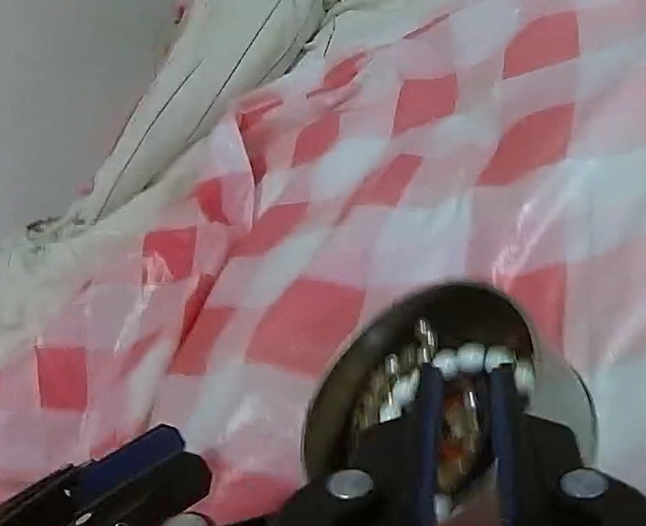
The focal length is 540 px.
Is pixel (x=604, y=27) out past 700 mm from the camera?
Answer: no
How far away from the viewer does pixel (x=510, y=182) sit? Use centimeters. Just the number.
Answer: 26.2
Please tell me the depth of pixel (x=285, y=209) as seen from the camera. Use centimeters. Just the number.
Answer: 43.3
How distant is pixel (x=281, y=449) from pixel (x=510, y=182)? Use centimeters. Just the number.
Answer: 17.8
